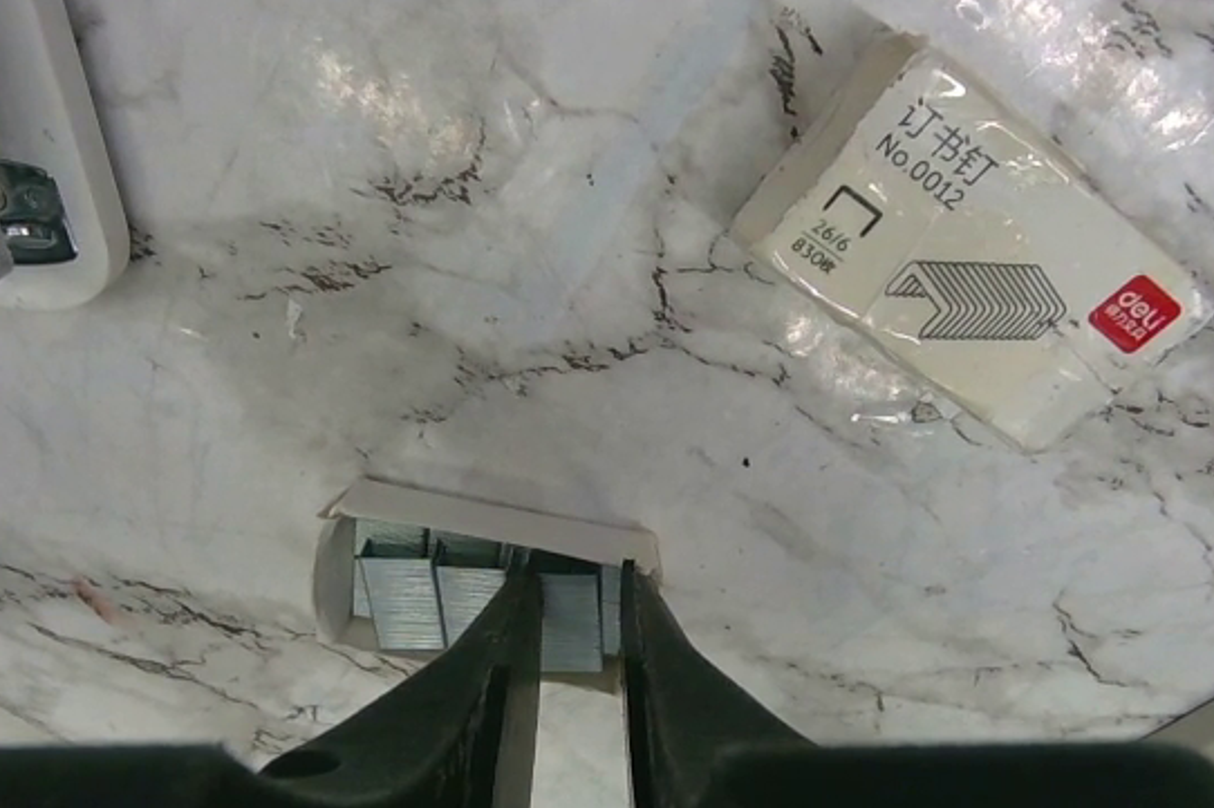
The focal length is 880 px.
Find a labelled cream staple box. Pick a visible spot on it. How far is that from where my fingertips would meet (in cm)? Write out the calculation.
Where the fingertips would meet: at (581, 593), depth ≈ 14.9 cm
Labelled cream staple box: at (921, 213), depth ≈ 10.7 cm
Ahead = object depth - fingertip depth = 10.7 - 14.9 = -4.2 cm
Right of the fingertips ≈ 4.3 cm
Down from the fingertips ≈ -5.2 cm
Distance = √(ahead² + right² + down²) = √((-4.2)² + 4.3² + (-5.2)²) = 7.9 cm
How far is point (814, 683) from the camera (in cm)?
17.7
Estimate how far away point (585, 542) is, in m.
0.15
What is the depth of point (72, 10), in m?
0.11
